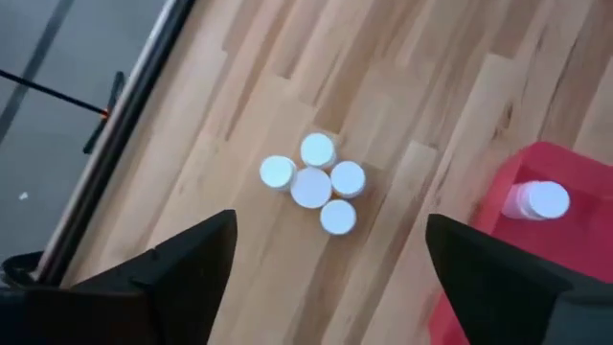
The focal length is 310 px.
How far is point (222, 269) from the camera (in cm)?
9.3
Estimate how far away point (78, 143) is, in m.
1.405
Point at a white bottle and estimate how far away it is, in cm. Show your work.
Location: (537, 201)
Opposite edges: (535, 181), (535, 219)
Span in the image = 219 - 181 = 38 px
Real span: about 3.8 cm
Distance from the camera = focal length * real span / span in the image = 310 * 3.8 / 38 = 31.0 cm
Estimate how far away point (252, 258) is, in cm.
40.6
